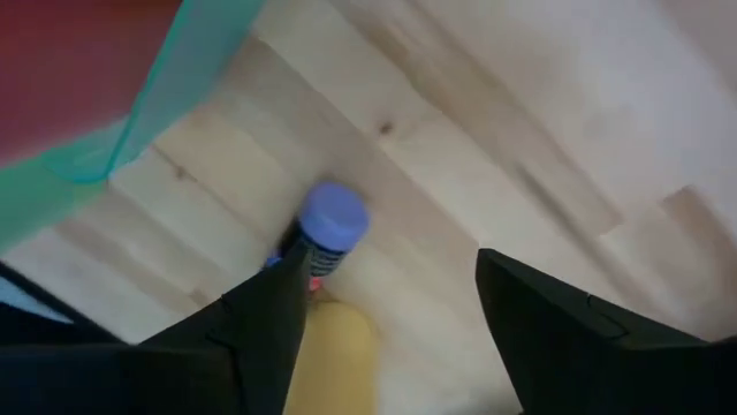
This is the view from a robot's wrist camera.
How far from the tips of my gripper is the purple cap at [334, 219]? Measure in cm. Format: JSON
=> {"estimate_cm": 7.5}
